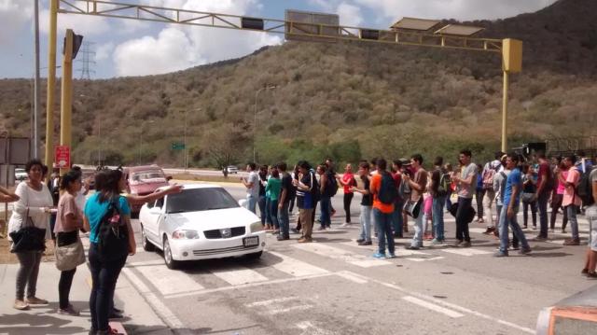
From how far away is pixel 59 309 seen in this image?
6.68 meters

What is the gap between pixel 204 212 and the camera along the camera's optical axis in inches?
400

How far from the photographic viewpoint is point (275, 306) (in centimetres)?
703

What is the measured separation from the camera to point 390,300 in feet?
23.4

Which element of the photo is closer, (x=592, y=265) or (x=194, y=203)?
(x=592, y=265)

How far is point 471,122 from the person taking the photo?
73.2 meters

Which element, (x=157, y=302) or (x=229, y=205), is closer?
(x=157, y=302)

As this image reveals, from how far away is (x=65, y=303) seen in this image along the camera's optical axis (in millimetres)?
6605

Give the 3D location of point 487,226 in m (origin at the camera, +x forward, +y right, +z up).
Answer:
(14.24, 4.75, -1.48)

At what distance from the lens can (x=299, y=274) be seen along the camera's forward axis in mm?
8891

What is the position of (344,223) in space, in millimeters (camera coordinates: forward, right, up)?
(16047, 1308, -1586)

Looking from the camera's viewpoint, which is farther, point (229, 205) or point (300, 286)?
point (229, 205)

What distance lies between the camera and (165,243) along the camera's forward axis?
32.2ft

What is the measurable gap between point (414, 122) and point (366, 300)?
7085 centimetres

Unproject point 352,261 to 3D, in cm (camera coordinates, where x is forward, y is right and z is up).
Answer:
(985, 93, -164)

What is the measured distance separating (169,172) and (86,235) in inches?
2268

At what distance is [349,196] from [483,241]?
4496 millimetres

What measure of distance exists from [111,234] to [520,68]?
17.7 metres

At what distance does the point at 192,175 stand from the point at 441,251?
4511cm

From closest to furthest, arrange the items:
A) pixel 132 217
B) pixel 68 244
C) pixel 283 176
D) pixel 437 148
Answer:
pixel 68 244 → pixel 283 176 → pixel 132 217 → pixel 437 148

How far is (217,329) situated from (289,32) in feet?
49.0

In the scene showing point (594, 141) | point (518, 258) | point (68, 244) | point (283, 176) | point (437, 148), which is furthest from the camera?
point (437, 148)

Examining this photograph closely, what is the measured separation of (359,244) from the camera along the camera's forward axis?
11.9 m
